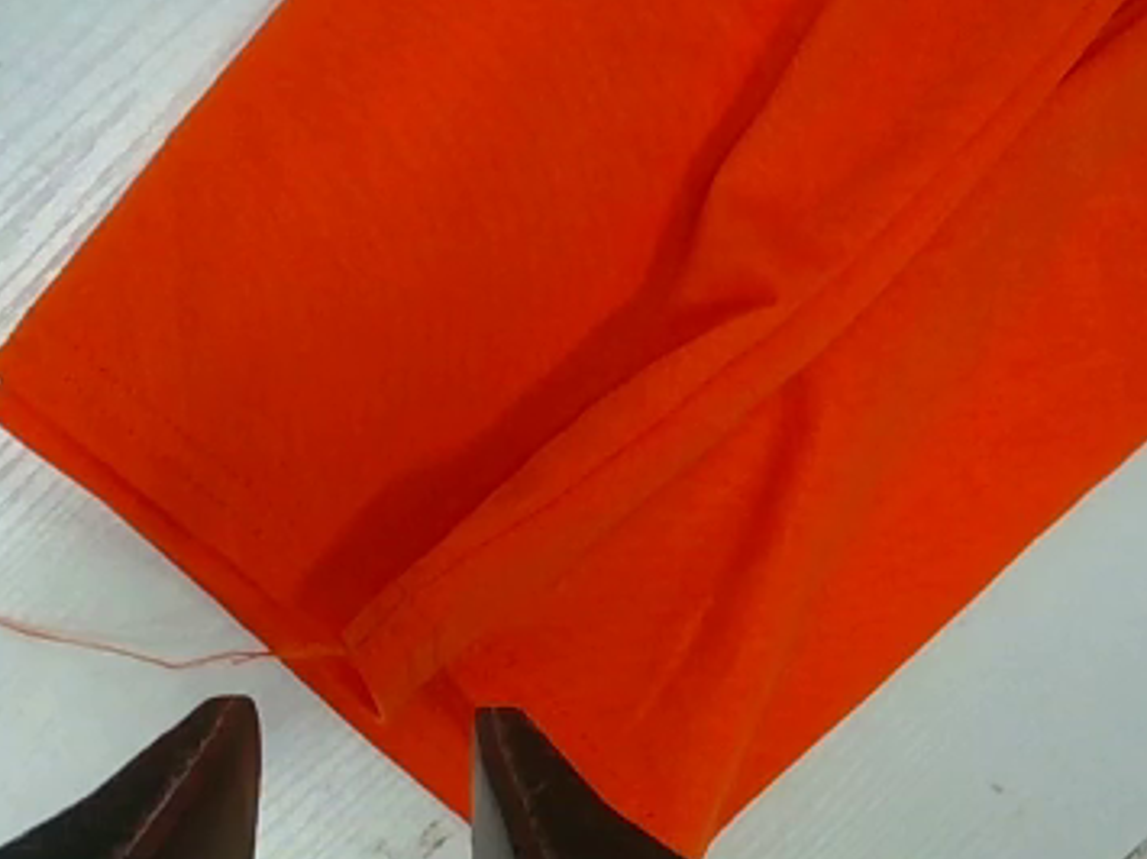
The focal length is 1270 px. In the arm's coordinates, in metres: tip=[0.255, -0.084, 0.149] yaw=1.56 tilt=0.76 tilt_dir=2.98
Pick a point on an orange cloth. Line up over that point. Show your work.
Orange cloth: at (735, 192)
Going straight down, the gripper lands at: (304, 585)
Offset right in the picture ≈ 0.089 m
Offset up in the picture ≈ 0.082 m
Picture right, in the arm's axes = (cos(yaw), sin(yaw)) = (cos(1.56), sin(1.56)) = (0.011, 1.000)
Picture up, in the arm's axes = (-sin(yaw), cos(yaw)) = (-1.000, 0.011)
Move = offset right × picture right + offset up × picture up = 0.089 × (0.011, 1.000) + 0.082 × (-1.000, 0.011) = (-0.081, 0.090) m
Target = tip + move = (0.255, -0.084) + (-0.081, 0.090) = (0.174, 0.006) m
Distance to move = √((-0.081)² + 0.090²) = 0.121 m
Lined up before the move (within 0.02 m)? 0.121 ≥ 0.02, so no
